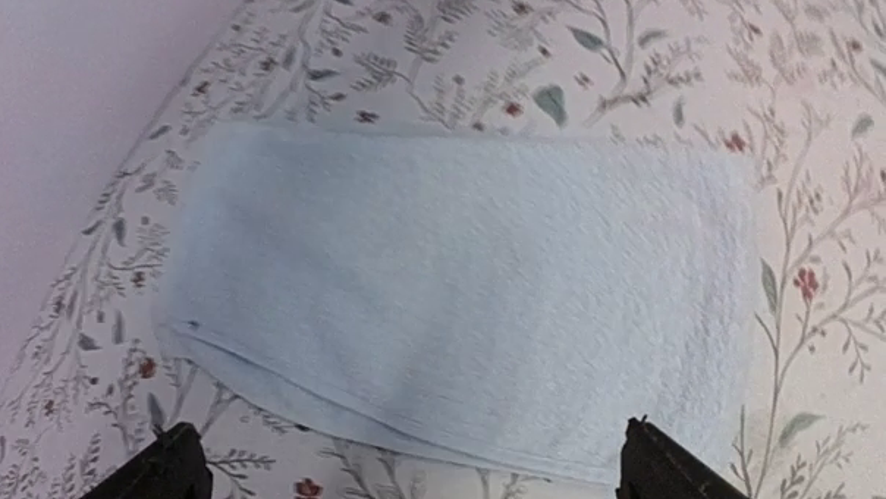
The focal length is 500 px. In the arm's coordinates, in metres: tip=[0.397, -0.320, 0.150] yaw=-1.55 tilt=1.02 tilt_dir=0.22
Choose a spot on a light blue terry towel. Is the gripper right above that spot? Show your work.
Light blue terry towel: pixel (461, 300)
Spot straight below the gripper: (507, 465)
Error right in the image ≈ -0.019 m
Error up in the image ≈ 0.084 m
Image right, in the arm's axes = (cos(yaw), sin(yaw)) = (cos(-1.55), sin(-1.55)) = (0.021, -1.000)
Image up, in the arm's axes = (-sin(yaw), cos(yaw)) = (1.000, 0.021)
Move = error right · image right + error up · image up = -0.019 · (0.021, -1.000) + 0.084 · (1.000, 0.021) = (0.084, 0.021) m
New position = tip + move = (0.397, -0.320) + (0.084, 0.021) = (0.481, -0.299) m
Length of the move = √(0.084² + 0.021²) = 0.087 m
Lined up (within 0.02 m)? 0.087 ≥ 0.02, so no
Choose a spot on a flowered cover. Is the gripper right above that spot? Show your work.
Flowered cover: pixel (698, 6)
Spot straight below the gripper: (507, 465)
Error right in the image ≈ 0.169 m
Error up in the image ≈ 0.268 m
Image right, in the arm's axes = (cos(yaw), sin(yaw)) = (cos(-1.55), sin(-1.55)) = (0.021, -1.000)
Image up, in the arm's axes = (-sin(yaw), cos(yaw)) = (1.000, 0.021)
Move = error right · image right + error up · image up = 0.169 · (0.021, -1.000) + 0.268 · (1.000, 0.021) = (0.272, -0.163) m
New position = tip + move = (0.397, -0.320) + (0.272, -0.163) = (0.669, -0.483) m
Length of the move = √(0.272² + (-0.163)²) = 0.317 m
Lined up (within 0.02 m)? 0.317 ≥ 0.02, so no
